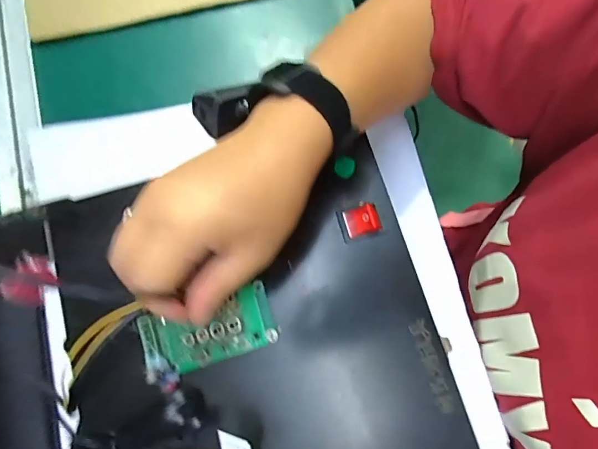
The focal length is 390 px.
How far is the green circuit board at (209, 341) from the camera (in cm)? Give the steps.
Endpoints: (142, 352), (272, 313)
Physical span ≈ 8.4 cm
Span in the image = √((272 - 142)² + (352 - 313)²) = 136 px
Depth = focal length · physical span / span in the image = 390 · 8.4 / 136 = 24.1 cm
